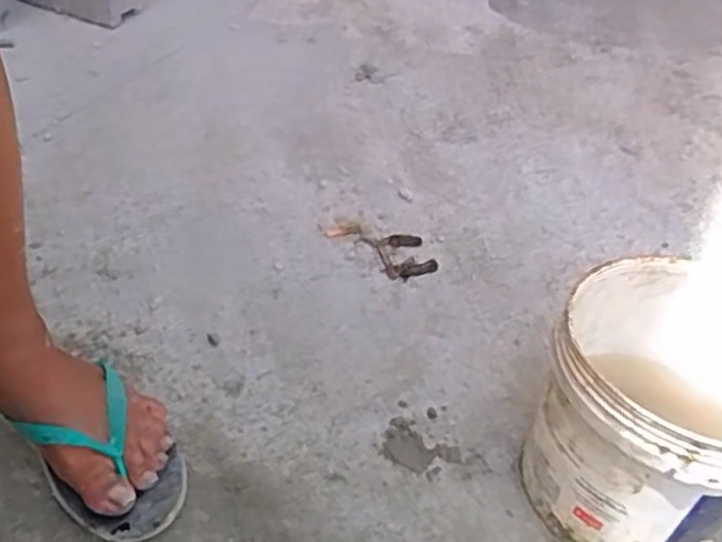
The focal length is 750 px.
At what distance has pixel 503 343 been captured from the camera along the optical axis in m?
0.805

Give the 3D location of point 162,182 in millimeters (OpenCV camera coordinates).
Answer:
(-252, -111, 949)

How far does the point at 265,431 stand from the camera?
0.678 metres

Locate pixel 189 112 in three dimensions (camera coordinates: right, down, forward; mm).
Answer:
(-247, -226, 1085)

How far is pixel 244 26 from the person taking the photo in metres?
1.348

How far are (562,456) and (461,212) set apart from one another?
453 millimetres

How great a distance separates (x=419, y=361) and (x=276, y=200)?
0.300 meters

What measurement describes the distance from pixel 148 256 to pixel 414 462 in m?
0.384

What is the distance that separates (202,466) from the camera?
636 mm

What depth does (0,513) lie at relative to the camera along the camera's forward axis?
1.892 ft

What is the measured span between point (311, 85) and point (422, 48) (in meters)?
0.249

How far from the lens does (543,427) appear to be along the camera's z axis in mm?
618

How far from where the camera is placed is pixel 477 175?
1056mm

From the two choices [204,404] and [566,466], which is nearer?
[566,466]

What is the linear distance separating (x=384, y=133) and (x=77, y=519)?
0.714 meters

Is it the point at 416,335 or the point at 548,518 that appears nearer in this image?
the point at 548,518

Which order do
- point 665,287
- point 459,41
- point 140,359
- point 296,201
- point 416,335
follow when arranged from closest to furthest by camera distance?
point 665,287
point 140,359
point 416,335
point 296,201
point 459,41

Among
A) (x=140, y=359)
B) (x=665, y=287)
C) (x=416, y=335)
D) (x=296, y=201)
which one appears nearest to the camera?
(x=665, y=287)

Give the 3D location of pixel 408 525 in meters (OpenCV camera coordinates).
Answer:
(0.040, 0.215, 0.623)

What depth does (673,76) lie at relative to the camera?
4.557 feet

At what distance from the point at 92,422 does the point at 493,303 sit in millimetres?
454

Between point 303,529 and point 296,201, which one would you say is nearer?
point 303,529

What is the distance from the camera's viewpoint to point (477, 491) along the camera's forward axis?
2.165 ft
